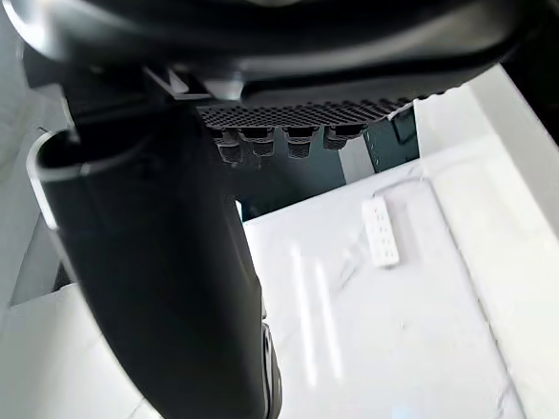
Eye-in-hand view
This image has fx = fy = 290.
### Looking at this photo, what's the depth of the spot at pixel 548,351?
about 42.0 centimetres

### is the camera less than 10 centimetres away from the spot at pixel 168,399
yep

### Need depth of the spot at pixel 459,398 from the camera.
about 66.6 centimetres

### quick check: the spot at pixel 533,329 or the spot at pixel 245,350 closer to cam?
the spot at pixel 245,350

